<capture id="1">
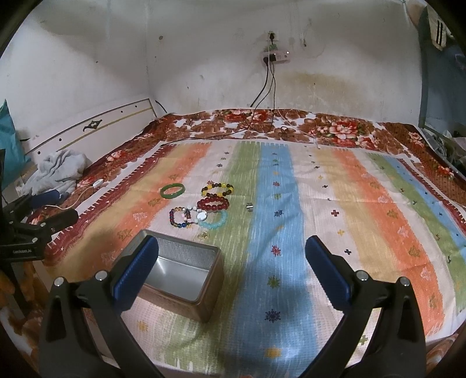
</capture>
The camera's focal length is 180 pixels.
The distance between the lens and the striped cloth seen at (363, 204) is 0.38m.
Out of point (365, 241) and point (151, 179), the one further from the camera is point (151, 179).
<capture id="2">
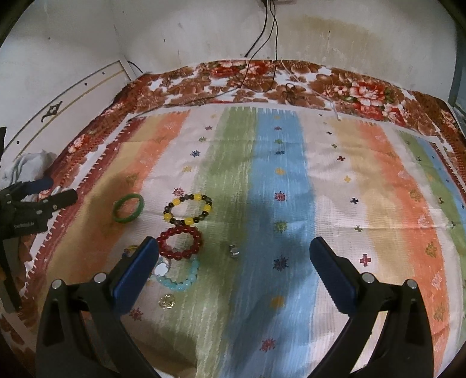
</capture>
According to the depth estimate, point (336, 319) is 0.17m from the camera.
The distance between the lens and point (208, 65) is 0.81m.
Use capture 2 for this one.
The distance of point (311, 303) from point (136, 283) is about 0.22m.
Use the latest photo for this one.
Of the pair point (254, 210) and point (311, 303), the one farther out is point (254, 210).
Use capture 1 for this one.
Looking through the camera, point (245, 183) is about 0.51m away.
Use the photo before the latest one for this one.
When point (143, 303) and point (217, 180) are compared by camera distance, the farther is point (217, 180).
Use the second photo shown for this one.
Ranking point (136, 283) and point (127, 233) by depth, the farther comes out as point (127, 233).
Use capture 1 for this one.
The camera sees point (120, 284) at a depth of 0.06m.
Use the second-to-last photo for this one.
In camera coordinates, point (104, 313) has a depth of 0.04m.
